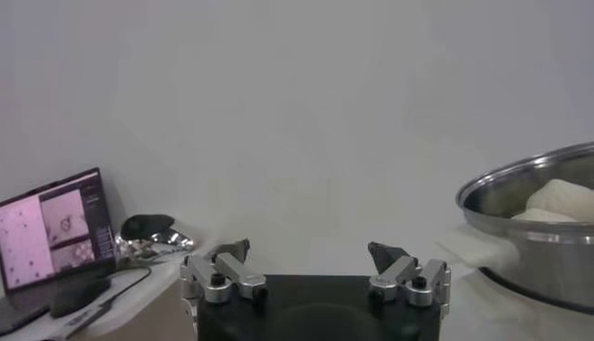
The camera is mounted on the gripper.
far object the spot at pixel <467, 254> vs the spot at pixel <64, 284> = spot at pixel <64, 284>
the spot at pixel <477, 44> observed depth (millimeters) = 592
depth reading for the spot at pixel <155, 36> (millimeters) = 667
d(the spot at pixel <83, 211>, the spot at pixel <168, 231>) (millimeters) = 233
